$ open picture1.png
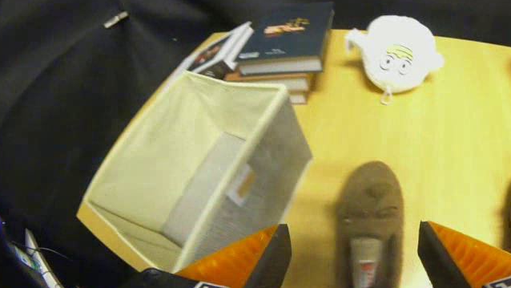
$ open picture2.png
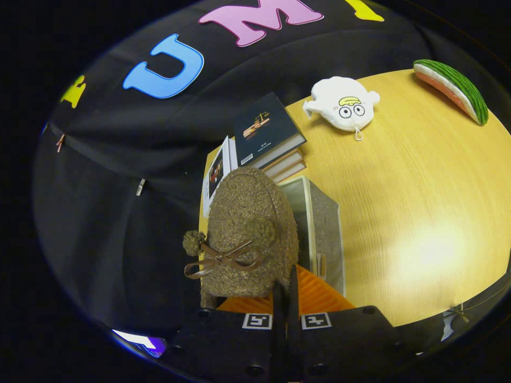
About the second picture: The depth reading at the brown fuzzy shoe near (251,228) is 12.4 centimetres.
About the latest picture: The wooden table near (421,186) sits 22.5 centimetres from the camera.
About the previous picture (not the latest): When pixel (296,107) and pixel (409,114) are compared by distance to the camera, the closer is pixel (409,114).
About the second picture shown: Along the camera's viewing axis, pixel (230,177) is 16.3 centimetres out.
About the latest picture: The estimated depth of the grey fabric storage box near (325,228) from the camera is 22.6 centimetres.
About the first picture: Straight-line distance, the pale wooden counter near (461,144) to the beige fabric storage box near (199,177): 45.4 centimetres.
